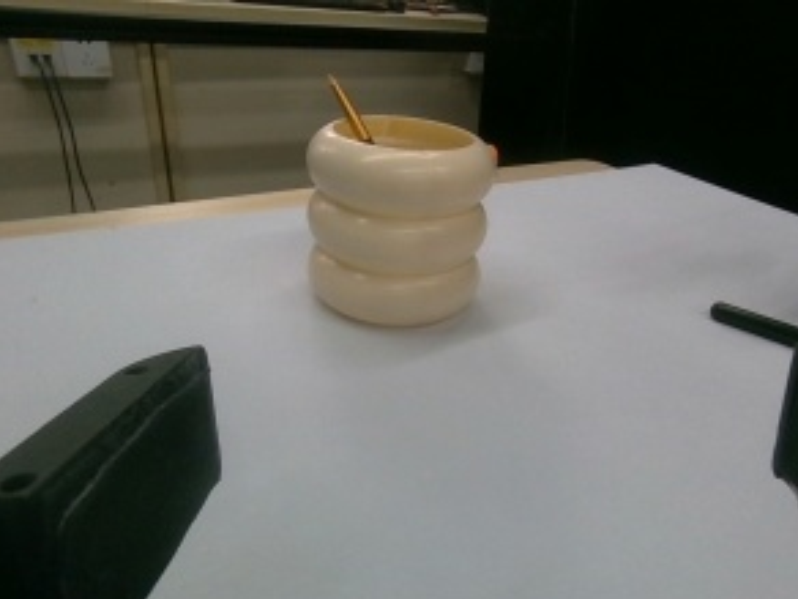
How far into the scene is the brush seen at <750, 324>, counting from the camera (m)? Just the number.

0.370

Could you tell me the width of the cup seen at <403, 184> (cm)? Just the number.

9.5

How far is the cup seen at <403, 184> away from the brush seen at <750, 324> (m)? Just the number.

0.238

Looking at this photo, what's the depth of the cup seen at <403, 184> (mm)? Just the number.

288

